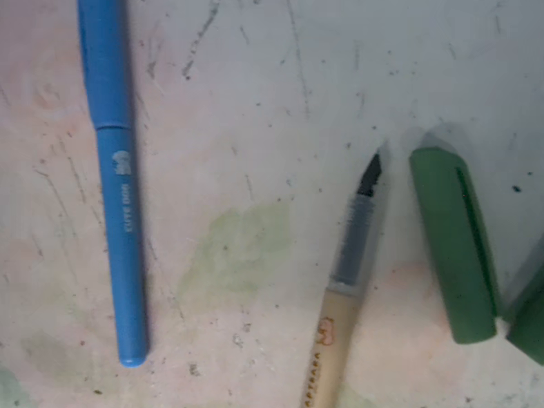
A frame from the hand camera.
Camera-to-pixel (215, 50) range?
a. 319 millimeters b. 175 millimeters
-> b
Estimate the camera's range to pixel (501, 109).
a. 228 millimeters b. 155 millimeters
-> b
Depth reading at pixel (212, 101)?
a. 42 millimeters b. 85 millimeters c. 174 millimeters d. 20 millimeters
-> c
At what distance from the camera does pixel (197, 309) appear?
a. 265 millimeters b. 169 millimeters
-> b
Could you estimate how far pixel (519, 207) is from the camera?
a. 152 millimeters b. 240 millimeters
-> a
